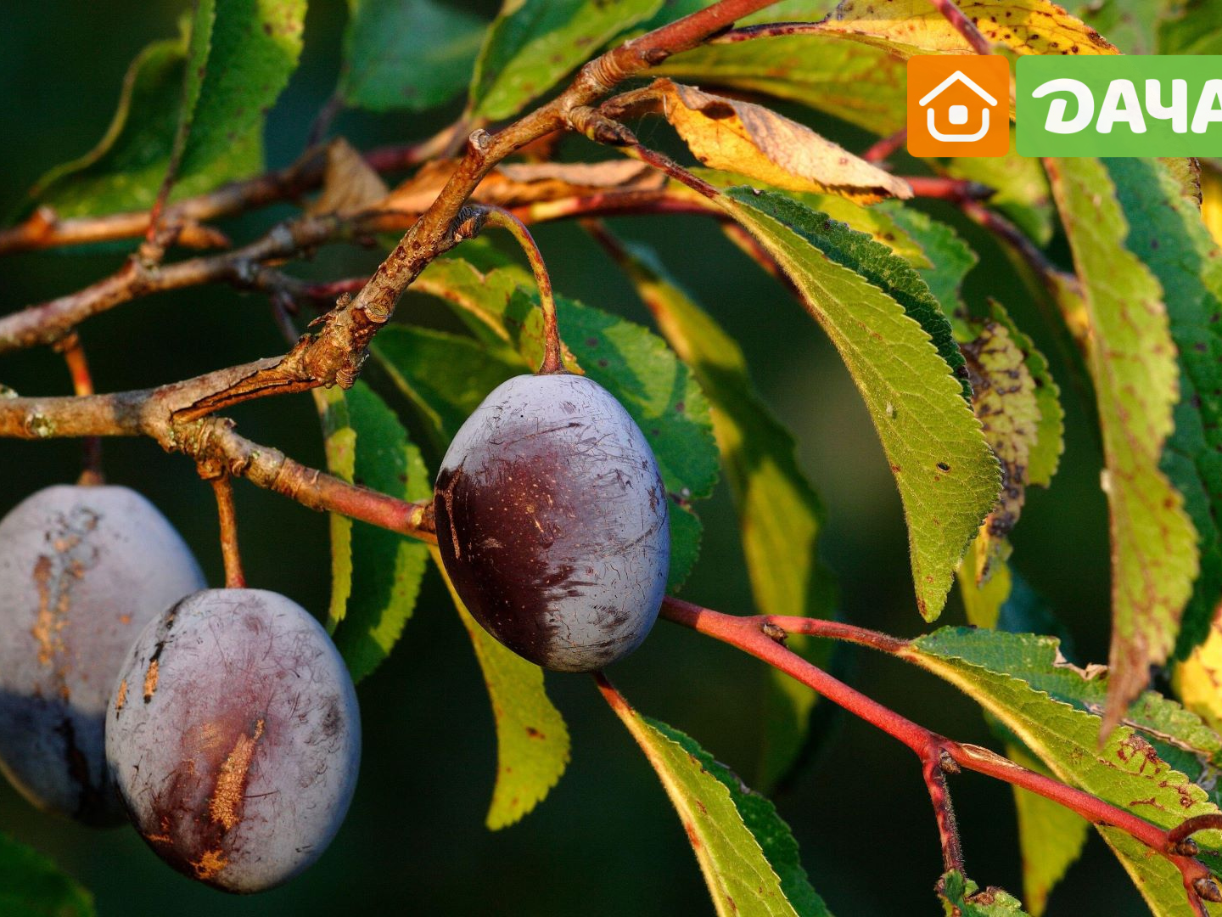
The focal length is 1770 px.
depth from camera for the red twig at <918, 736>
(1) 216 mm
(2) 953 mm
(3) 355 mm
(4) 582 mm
(1)
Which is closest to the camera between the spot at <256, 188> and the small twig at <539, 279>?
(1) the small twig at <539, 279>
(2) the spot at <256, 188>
(1)
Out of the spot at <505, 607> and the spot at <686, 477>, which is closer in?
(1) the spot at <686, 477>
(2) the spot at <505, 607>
(2)
